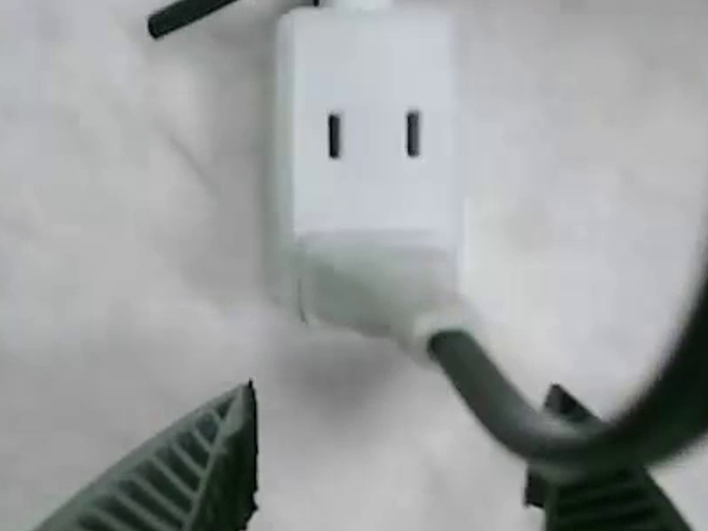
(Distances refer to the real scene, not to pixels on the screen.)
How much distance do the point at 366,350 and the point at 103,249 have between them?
54 mm

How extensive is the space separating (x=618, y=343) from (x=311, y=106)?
0.073 m

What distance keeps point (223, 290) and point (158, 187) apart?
0.075 feet

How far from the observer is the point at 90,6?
0.458 ft

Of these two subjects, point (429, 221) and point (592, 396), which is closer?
point (429, 221)

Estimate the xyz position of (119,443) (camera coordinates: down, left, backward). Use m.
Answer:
(0.036, 0.048, -0.159)

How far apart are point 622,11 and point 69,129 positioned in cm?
10.0

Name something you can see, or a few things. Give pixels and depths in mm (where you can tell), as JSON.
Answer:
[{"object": "white plug", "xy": [361, 288]}, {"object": "white two-slot outlet", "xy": [368, 145], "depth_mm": 132}]

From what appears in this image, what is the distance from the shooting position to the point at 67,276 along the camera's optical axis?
151 millimetres

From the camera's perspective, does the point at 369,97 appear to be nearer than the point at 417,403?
Yes

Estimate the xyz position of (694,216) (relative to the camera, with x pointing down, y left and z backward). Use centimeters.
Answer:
(-0.9, -6.1, -14.7)

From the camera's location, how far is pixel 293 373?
155 millimetres

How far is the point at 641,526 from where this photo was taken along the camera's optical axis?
3.77 inches

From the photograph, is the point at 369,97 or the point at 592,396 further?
the point at 592,396

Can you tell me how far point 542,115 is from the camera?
143mm

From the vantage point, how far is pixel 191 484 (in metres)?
0.102

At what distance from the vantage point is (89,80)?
0.143 m

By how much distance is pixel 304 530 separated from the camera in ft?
0.538
